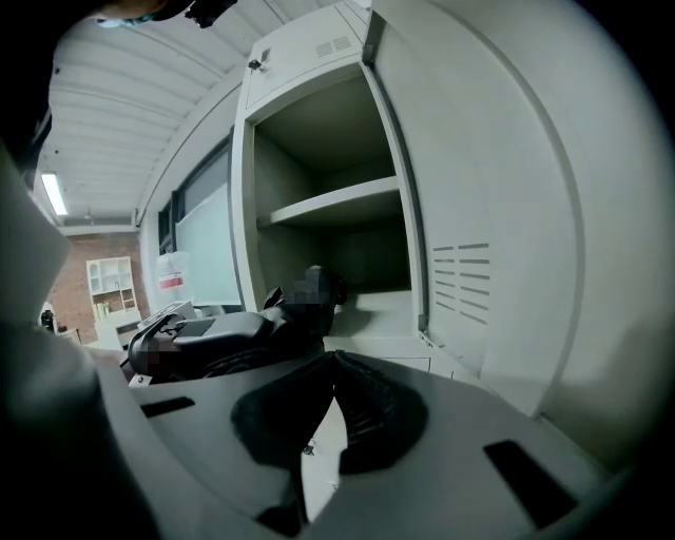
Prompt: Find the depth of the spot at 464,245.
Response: Its depth is about 10.1 centimeters.

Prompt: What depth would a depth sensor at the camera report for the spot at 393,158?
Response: That's 15.6 centimeters.

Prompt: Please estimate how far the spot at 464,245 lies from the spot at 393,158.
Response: 12.6 centimeters

